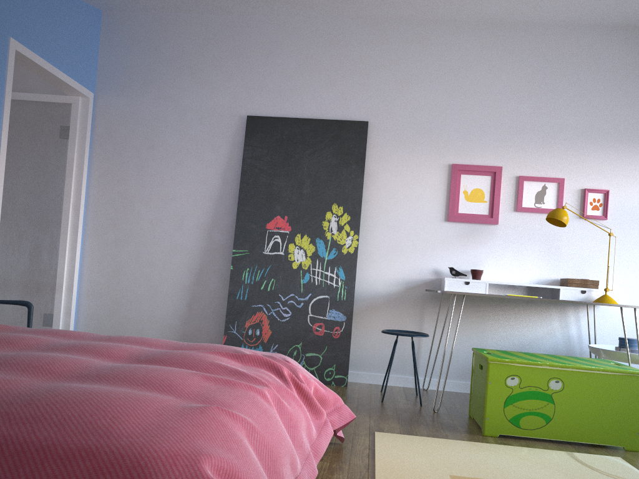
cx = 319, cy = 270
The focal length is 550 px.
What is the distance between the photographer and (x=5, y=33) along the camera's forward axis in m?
3.43

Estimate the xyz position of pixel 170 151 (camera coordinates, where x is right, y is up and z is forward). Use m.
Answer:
(-1.20, 0.96, 4.45)

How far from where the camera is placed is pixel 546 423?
2.90m

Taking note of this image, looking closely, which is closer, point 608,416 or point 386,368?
point 608,416

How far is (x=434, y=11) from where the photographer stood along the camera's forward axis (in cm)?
399

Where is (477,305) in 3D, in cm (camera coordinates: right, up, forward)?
(119, -27, 418)

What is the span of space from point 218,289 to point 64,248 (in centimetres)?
127

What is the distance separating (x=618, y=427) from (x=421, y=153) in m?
2.33

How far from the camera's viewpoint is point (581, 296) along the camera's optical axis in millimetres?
3908

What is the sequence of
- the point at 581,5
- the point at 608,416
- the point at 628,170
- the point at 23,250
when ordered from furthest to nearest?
1. the point at 23,250
2. the point at 628,170
3. the point at 581,5
4. the point at 608,416

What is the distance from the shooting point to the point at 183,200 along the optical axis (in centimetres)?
442

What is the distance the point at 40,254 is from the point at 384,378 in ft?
9.41

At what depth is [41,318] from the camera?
4.39m

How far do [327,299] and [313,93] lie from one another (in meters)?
1.63

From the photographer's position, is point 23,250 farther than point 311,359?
Yes

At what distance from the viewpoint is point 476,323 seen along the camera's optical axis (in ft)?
13.7

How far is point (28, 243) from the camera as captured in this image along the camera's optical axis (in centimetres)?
440

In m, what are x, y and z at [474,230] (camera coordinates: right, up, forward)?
(1.18, 0.30, 4.19)

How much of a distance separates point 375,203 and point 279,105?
3.58 ft

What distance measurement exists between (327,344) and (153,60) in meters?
2.69

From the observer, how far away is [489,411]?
2.93m

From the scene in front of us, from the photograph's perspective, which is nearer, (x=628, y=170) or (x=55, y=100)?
(x=628, y=170)

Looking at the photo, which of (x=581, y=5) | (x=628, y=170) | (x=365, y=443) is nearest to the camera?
(x=365, y=443)
